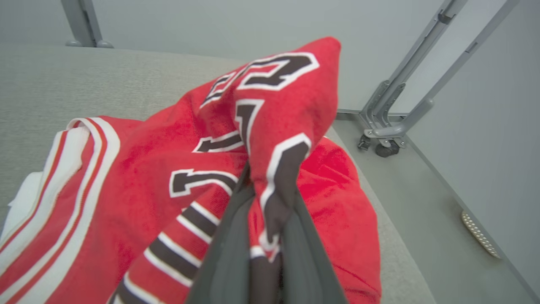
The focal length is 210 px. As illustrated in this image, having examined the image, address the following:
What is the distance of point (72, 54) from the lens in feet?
0.854

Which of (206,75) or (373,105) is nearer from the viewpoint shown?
(206,75)

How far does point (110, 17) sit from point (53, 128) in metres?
0.491

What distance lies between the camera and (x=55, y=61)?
0.241 m

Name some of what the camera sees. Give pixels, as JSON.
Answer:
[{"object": "floor", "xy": [405, 189]}]

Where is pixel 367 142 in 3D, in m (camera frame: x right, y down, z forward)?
(0.420, -0.032, 0.879)

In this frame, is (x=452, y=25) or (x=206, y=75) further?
(x=452, y=25)

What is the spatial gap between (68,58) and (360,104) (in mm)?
996

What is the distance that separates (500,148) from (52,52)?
1.005 m

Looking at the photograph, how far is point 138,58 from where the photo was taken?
289mm

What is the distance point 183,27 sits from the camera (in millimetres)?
556

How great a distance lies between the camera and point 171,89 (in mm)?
255

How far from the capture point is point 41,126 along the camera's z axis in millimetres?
175

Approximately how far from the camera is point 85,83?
0.225 meters

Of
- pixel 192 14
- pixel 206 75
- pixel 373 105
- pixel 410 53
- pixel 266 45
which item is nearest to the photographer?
pixel 206 75

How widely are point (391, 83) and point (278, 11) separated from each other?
2.004 ft

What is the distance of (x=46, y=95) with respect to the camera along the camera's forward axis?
0.656ft

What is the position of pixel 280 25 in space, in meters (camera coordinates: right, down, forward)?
(0.035, -0.368, 0.613)
